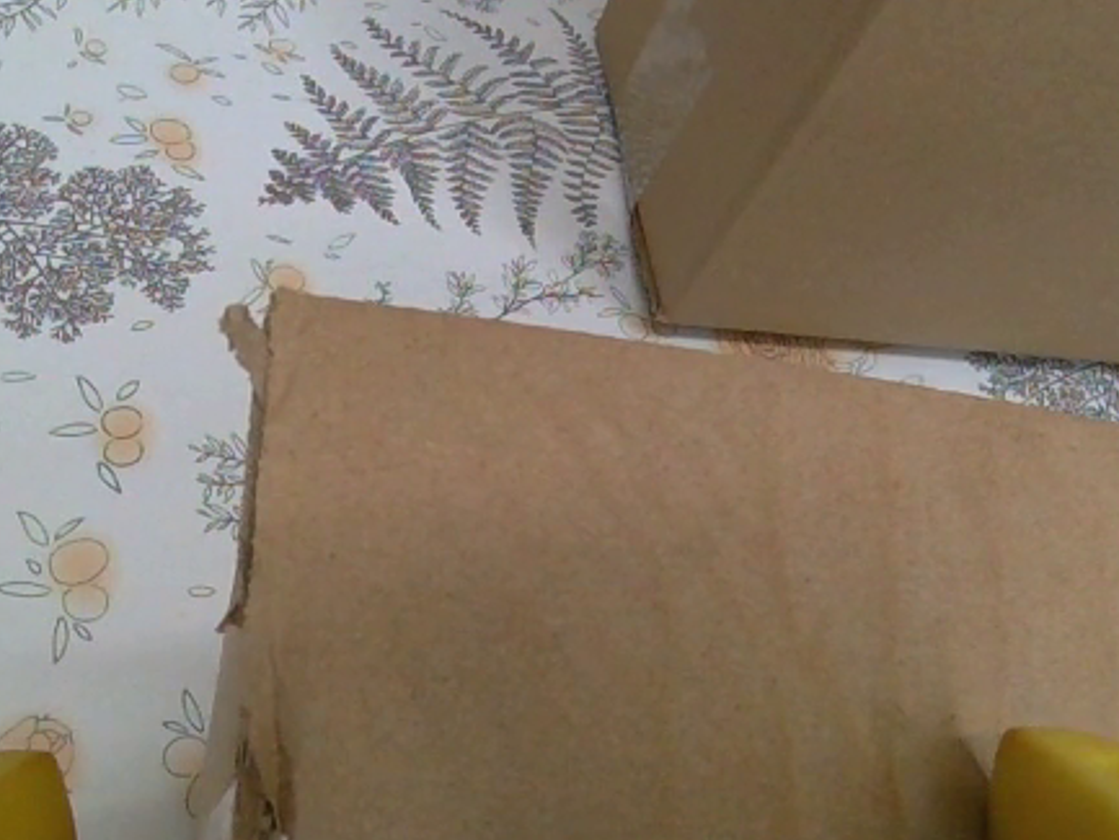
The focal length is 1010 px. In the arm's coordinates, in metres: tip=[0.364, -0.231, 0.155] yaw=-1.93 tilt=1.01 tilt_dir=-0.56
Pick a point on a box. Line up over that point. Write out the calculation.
Box: at (960, 71)
Where the gripper would land: (519, 791)
Error right in the image ≈ 0.116 m
Error up in the image ≈ 0.164 m
Image right, in the arm's axes = (cos(yaw), sin(yaw)) = (cos(-1.93), sin(-1.93)) = (-0.352, -0.936)
Image up, in the arm's axes = (-sin(yaw), cos(yaw)) = (0.936, -0.352)
Move = error right * image right + error up * image up = 0.116 * (-0.352, -0.936) + 0.164 * (0.936, -0.352) = (0.113, -0.166) m
Target = tip + move = (0.364, -0.231) + (0.113, -0.166) = (0.477, -0.397) m
Length of the move = sqrt(0.113^2 + (-0.166)^2) = 0.201 m
Lined up already (within 0.02 m)? 0.201 >= 0.02, so no
